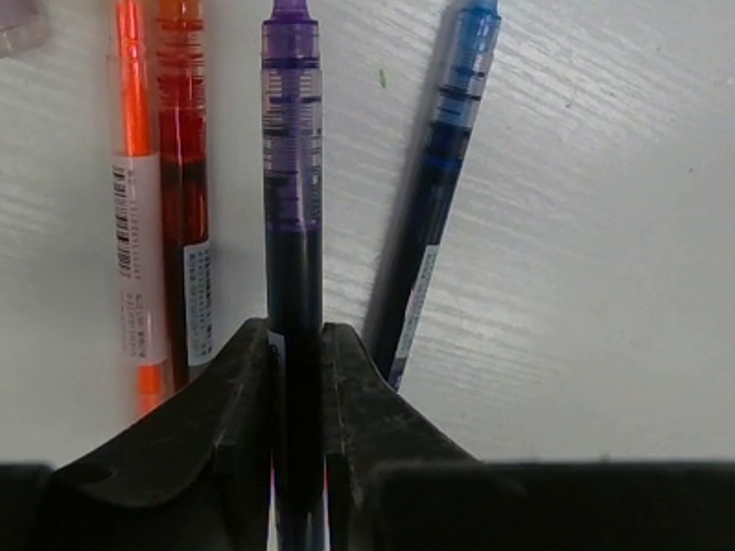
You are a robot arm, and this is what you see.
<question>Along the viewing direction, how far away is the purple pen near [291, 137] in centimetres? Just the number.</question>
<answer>10.9</answer>
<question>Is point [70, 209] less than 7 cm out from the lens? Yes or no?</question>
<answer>no</answer>
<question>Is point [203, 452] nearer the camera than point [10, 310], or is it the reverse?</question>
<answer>point [203, 452]</answer>
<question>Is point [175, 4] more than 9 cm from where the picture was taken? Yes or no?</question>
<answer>yes</answer>
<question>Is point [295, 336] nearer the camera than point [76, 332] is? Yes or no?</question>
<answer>yes</answer>
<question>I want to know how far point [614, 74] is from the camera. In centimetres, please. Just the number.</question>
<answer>17.1</answer>
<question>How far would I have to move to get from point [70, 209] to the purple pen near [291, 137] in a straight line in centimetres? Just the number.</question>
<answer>6.7</answer>
